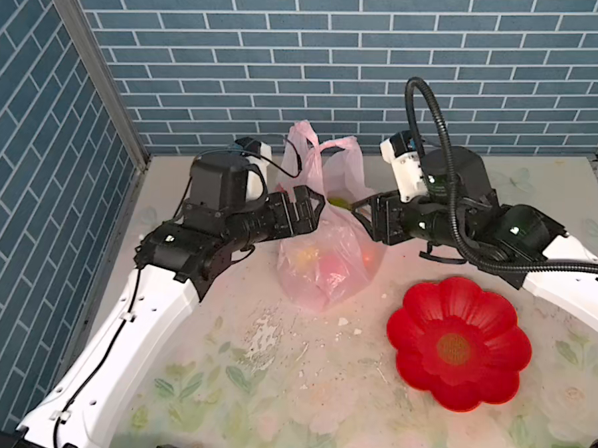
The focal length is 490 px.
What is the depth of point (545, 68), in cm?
107.1
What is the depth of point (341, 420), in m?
0.837
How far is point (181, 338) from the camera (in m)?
0.918
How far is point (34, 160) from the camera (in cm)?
86.6
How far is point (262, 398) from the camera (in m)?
0.857
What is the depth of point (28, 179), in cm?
84.4
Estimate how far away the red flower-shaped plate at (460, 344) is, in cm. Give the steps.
Actual size ≈ 23.7 cm
Edge pixels: (401, 309), (520, 378)
Apparent size = √((520 − 401)² + (378 − 309)²) = 138 px
Distance from the camera = focal length × actual size / apparent size = 490 × 23.7 / 138 = 84.2 cm
